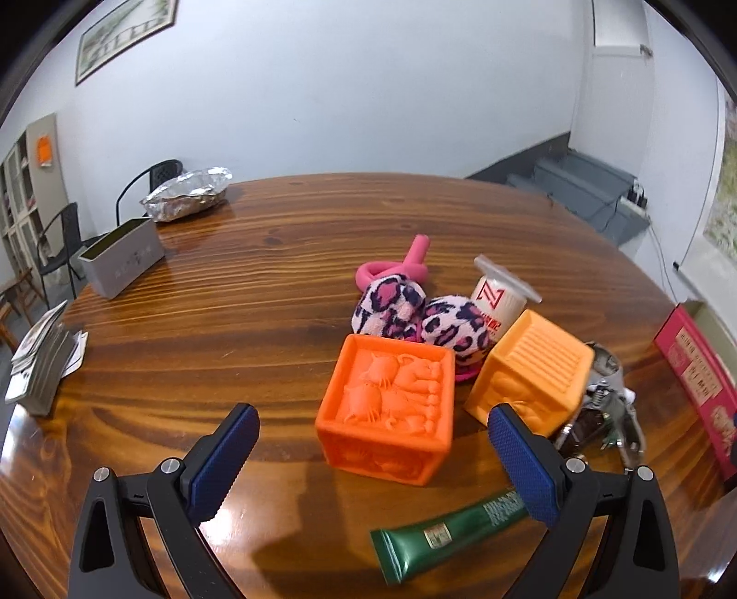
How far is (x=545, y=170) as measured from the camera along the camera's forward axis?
143.7cm

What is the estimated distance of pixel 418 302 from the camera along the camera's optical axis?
172mm

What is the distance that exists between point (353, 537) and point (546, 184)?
6.723 ft

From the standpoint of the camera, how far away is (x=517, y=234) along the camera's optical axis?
0.375 m

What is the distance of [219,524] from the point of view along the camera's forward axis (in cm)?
10.4

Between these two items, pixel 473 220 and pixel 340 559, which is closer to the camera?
pixel 340 559

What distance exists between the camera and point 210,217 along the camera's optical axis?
15.51 inches

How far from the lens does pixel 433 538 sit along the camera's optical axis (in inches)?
3.74

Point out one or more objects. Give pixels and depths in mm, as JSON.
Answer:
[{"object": "orange cube", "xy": [387, 406], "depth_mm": 111}, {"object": "paler cube", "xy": [529, 368], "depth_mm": 124}]

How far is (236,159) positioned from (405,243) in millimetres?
1747

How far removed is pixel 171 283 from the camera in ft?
0.841

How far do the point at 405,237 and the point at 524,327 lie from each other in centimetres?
22.3

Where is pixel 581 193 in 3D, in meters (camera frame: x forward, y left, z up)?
(1.147, -1.178, 0.734)

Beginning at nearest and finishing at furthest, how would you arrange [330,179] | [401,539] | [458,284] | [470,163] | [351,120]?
1. [401,539]
2. [458,284]
3. [330,179]
4. [351,120]
5. [470,163]

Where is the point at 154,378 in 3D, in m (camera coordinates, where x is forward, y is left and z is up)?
(0.166, 0.166, -0.042)

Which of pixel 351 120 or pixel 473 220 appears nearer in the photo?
pixel 473 220

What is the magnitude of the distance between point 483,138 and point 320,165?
1.059 meters

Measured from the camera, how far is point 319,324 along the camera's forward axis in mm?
218
